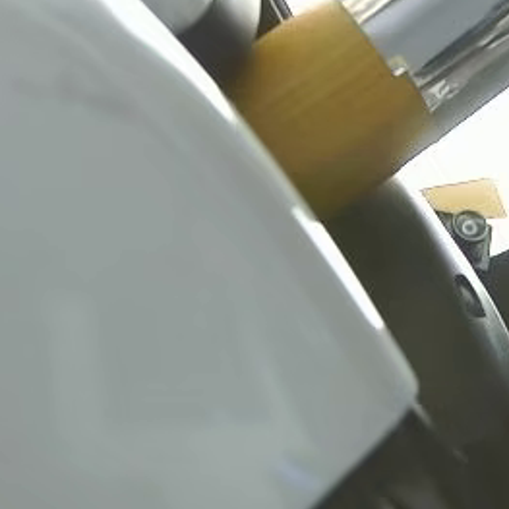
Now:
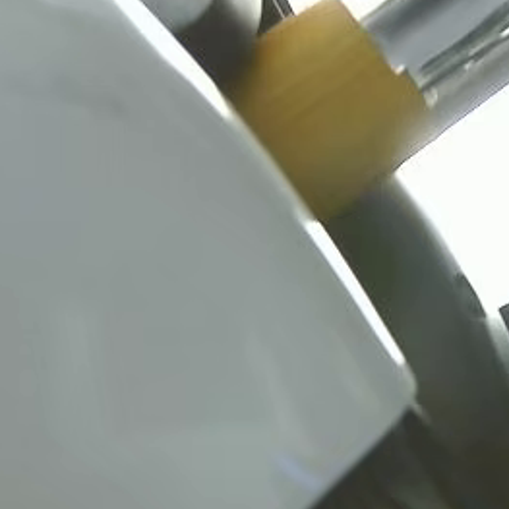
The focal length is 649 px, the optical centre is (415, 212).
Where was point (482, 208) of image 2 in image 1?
out of view
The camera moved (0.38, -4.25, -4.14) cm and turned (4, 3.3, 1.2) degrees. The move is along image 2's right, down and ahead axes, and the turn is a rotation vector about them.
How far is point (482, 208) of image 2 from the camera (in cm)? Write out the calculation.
In image 1: out of view, so can't triangulate
Depth ≈ 60.9 cm
